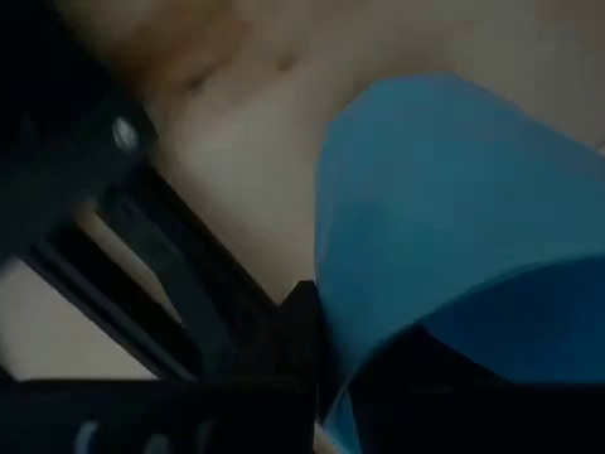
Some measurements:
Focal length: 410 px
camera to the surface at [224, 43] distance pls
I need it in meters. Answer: 0.154 m.
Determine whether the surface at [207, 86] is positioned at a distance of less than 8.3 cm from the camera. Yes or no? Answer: No.
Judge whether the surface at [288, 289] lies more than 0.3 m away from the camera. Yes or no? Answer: No.
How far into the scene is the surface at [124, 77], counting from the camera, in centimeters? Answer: 16.3 cm.
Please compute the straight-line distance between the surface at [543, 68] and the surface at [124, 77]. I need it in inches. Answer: 6.4 in.
